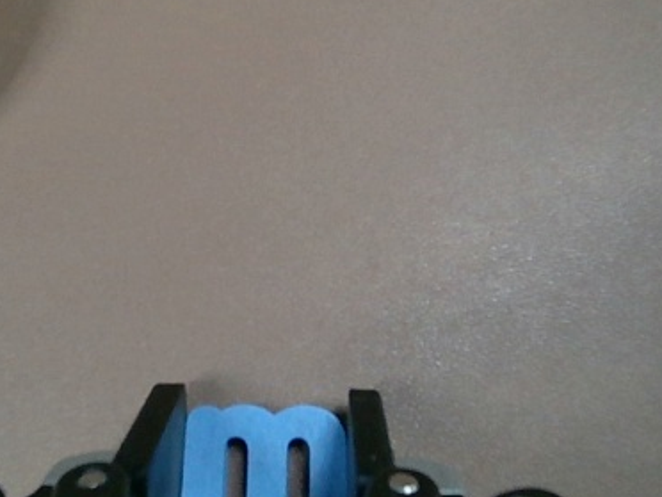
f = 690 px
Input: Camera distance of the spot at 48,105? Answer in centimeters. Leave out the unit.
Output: 18.7
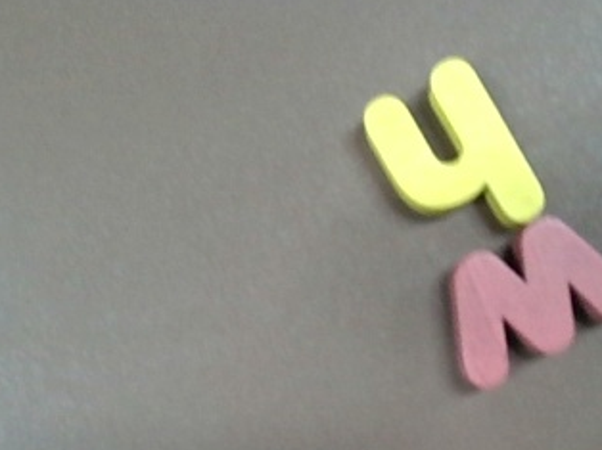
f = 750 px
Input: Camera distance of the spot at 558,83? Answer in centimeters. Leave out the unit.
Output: 14.7
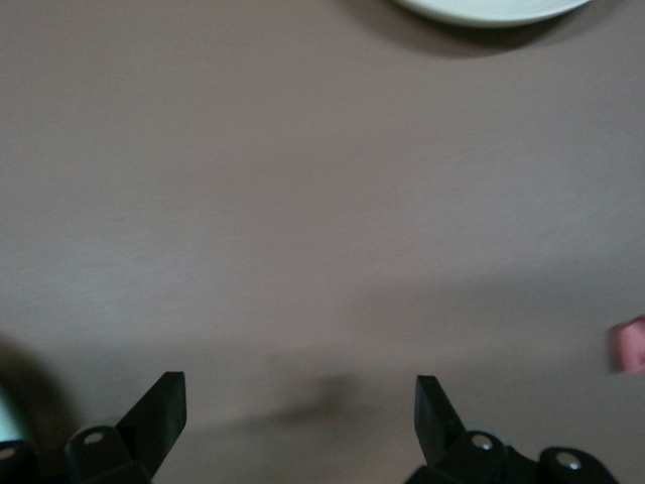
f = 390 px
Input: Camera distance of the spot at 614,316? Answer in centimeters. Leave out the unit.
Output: 21.5
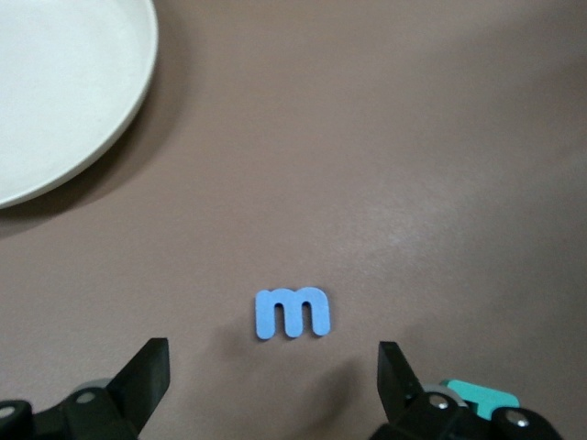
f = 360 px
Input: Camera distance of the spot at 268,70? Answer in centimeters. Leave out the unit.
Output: 22.8
